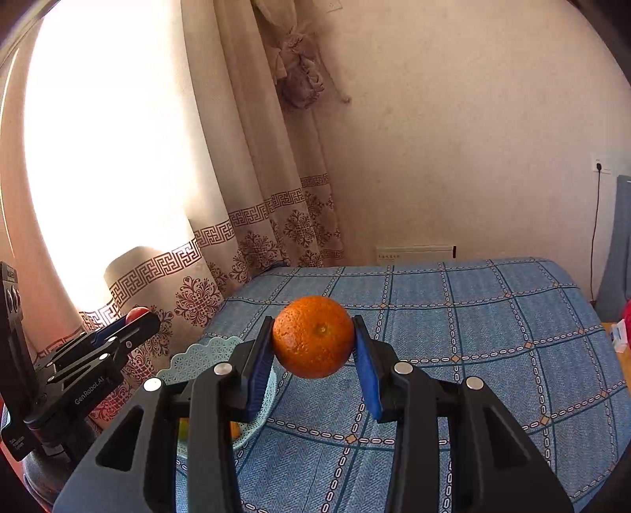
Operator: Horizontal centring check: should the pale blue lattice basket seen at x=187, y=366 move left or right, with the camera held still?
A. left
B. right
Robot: B. right
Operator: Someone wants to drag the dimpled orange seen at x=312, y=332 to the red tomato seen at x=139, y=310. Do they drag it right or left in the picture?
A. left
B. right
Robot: A. left
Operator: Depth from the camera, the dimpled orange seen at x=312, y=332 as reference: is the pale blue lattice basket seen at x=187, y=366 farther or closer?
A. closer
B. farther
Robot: B. farther
